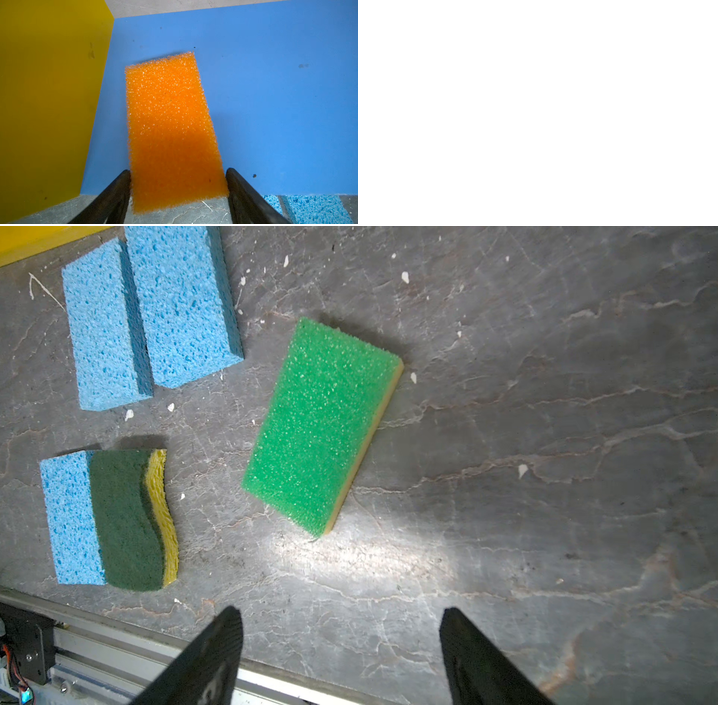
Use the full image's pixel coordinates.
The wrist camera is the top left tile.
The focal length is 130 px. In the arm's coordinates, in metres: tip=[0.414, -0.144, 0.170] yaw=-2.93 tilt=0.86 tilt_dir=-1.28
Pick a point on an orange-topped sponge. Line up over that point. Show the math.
Orange-topped sponge: pixel (166, 120)
Where the gripper would land: (179, 177)
Gap right in the picture: about -0.008 m
Gap up in the picture: about 0.041 m
Picture right, in the arm's axes = (cos(yaw), sin(yaw)) = (cos(-2.93), sin(-2.93)) = (-0.978, -0.210)
Picture up, in the arm's axes = (-sin(yaw), cos(yaw)) = (0.210, -0.978)
Move = gap right * picture right + gap up * picture up = -0.008 * (-0.978, -0.210) + 0.041 * (0.210, -0.978) = (0.016, -0.038) m
Goal = tip + move = (0.414, -0.144) + (0.016, -0.038) = (0.430, -0.182) m
Distance to move = sqrt(0.016^2 + (-0.038)^2) = 0.041 m
Lined up to begin with (within 0.02 m)? 0.041 >= 0.02, so no
